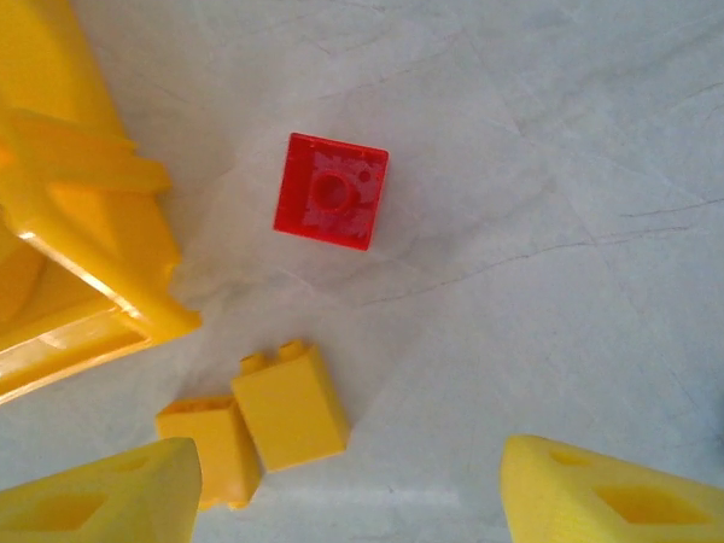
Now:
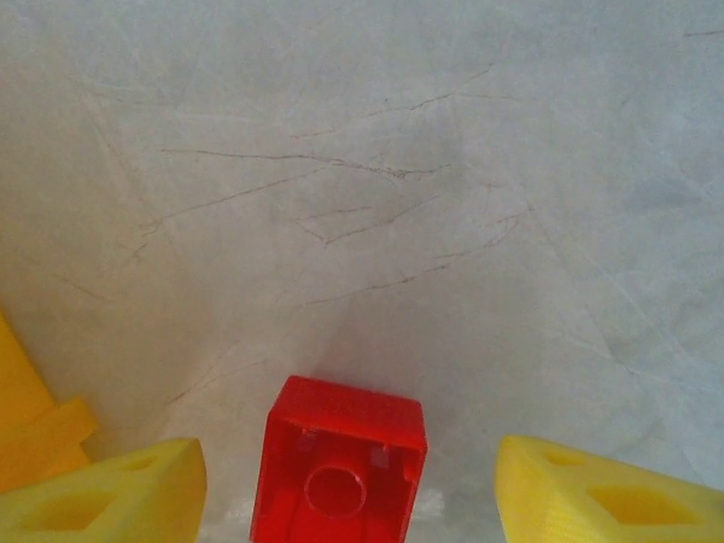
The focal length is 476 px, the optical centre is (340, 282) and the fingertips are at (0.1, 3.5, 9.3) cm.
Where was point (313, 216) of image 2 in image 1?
[324, 38]
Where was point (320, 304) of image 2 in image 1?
[326, 99]
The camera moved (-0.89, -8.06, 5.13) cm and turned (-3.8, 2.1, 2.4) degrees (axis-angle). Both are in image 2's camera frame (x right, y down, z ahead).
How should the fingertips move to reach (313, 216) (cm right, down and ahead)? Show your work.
In image 1: (324, 38)
Lens distortion: small
With the camera's turn undone = (324, 38) rotated by (3.8, -2.1, -2.4) degrees = (294, -3)
Disparity in y = -3 − 216 = -219 px
Pixels from centre = -3 − 282 = -285 px
Depth = (focal length × move down − pixels from centre × move ahead) / disparity = (476 × (-8.06) − (-285) × 5.13) / (-219) = (-3836.56 − (-1462.05)) / (-219) = -2374.51 / (-219) = 10.8 cm
Right of the camera = (x − centre x) × depth / focal length = (313 − 340) × 10.8 / 476 = -0.6 cm
Down from the camera = (y − centre y) × depth / focal length = (216 − 282) × 10.8 / 476 = -1.5 cm
Offset = (right, down, depth) − fingertips = (-0.6, -1.5, 10.8) − (0.1, 3.5, 9.3) = (-0.7, -5.0, 1.5) cm
Would closing now pinch that exact spot? no
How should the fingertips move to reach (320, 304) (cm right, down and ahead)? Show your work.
In image 1: (326, 99)
Lens distortion: small
With the camera's turn undone = (326, 99) rotated by (3.8, -2.1, -2.4) degrees = (299, 62)
Disparity in y = 62 − 304 = -242 px
Pixels from centre = 62 − 282 = -220 px
Depth = (focal length × move down − pixels from centre × move ahead) / disparity = (476 × (-8.06) − (-220) × 5.13) / (-242) = (-3836.56 − (-1128.6)) / (-242) = -2707.96 / (-242) = 11.2 cm
Right of the camera = (x − centre x) × depth / focal length = (320 − 340) × 11.2 / 476 = -0.5 cm
Down from the camera = (y − centre y) × depth / focal length = (304 − 282) × 11.2 / 476 = 0.5 cm
Offset = (right, down, depth) − fingertips = (-0.5, 0.5, 11.2) − (0.1, 3.5, 9.3) = (-0.6, -3.0, 1.9) cm
Would closing now pinch that exact spot? no
